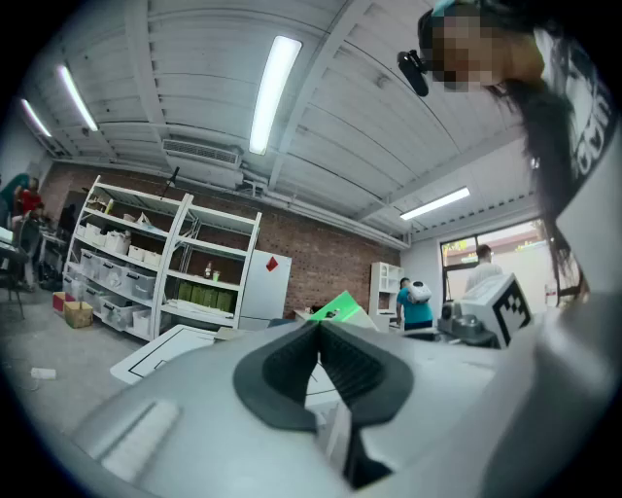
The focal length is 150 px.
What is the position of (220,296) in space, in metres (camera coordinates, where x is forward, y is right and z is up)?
(1.671, -1.211, -0.618)

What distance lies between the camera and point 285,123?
55.49 inches

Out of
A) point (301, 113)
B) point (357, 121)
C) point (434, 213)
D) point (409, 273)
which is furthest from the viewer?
point (409, 273)

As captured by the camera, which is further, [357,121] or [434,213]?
[434,213]

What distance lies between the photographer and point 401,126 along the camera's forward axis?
1221 millimetres

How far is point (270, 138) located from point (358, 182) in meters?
1.50

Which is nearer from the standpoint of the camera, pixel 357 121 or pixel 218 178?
pixel 357 121

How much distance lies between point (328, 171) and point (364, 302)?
2784 mm

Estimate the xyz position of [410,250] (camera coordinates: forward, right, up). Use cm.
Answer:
(371.8, 275.2, -5.0)

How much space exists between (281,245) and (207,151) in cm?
188.9

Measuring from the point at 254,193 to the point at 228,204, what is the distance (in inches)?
20.49

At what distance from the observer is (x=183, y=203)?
1452 millimetres

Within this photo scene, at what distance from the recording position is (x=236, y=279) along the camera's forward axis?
7.103 ft

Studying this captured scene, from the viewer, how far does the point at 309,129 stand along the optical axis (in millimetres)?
1480

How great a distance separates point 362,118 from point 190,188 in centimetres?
289.2

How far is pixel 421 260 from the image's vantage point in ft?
11.12

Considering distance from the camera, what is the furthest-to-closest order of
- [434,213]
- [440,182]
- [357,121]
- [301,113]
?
1. [434,213]
2. [440,182]
3. [357,121]
4. [301,113]

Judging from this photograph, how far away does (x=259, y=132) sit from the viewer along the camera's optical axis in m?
1.21

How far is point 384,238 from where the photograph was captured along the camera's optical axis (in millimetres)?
3323

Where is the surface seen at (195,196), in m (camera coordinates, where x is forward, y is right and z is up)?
(2.091, -2.060, 0.909)

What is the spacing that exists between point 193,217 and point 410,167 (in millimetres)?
3378

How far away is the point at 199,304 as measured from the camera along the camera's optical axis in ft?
4.90
